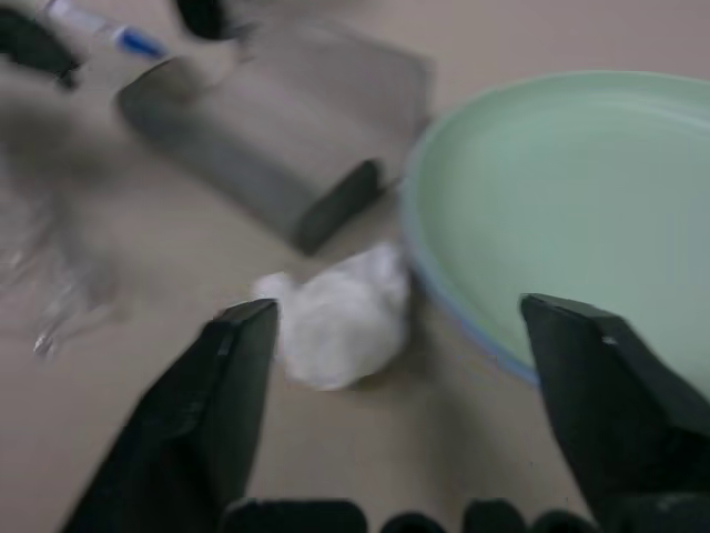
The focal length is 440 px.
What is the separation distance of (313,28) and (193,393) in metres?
0.221

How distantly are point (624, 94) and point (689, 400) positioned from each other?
23.4cm

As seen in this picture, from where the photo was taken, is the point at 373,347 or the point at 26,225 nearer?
the point at 373,347

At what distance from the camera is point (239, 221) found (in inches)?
8.55

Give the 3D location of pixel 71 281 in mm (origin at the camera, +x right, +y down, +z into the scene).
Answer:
(-126, 6, 198)

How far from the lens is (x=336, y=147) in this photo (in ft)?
0.801

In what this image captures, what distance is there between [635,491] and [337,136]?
0.713 feet

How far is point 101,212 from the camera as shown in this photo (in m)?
0.221

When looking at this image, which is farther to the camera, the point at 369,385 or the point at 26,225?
the point at 26,225

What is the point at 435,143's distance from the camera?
0.667ft

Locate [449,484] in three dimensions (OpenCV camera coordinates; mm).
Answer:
(33, 72, 145)

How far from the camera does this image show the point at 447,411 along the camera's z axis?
16.0cm

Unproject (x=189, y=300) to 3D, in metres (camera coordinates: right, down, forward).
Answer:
(-0.070, 0.014, 0.193)

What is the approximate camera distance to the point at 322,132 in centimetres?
25.0

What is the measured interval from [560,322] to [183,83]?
244 millimetres

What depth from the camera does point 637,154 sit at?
0.223 metres

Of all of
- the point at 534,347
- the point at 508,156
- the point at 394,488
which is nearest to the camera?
the point at 534,347

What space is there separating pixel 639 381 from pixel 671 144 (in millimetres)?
217

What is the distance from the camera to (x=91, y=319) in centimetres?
18.8

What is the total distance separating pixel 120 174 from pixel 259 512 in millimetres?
229

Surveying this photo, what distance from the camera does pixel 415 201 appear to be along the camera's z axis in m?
0.188

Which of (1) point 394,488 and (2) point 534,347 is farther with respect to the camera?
(1) point 394,488

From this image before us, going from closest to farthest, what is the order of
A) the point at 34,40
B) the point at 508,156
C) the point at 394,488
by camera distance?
the point at 394,488, the point at 34,40, the point at 508,156
